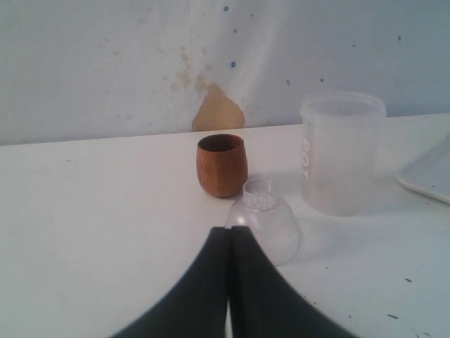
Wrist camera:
Query: If a card slides sideways across the lens and the brown wooden cup located at (222, 172) is still visible after the frosted translucent cup located at (342, 121) is hidden, which side did the card come from, left or right?
A. left
B. right
Result: B.
Query: If the image were flipped so that up becomes down, which side of the frosted translucent cup located at (342, 121) would the brown wooden cup located at (222, 172) be on, right or left?
A. right
B. left
Result: B.
Query: If y coordinates were measured upward from the bottom edge of the photo, which of the frosted translucent cup located at (342, 121) or the brown wooden cup located at (222, 172) would have the smaller y?
A. the frosted translucent cup
B. the brown wooden cup
Result: B.
